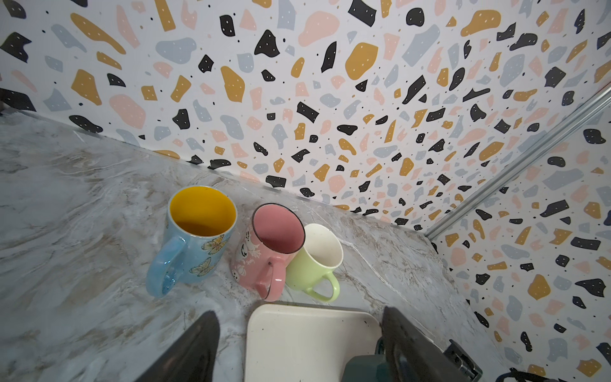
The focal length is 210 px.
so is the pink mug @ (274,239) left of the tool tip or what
Yes
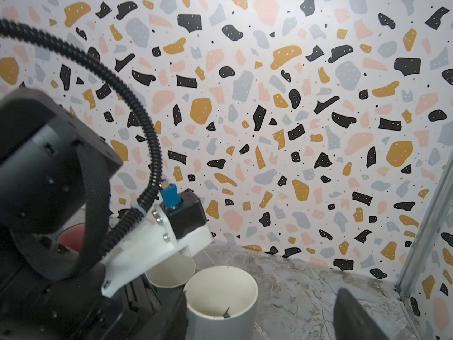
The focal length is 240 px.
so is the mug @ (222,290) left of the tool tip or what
Yes
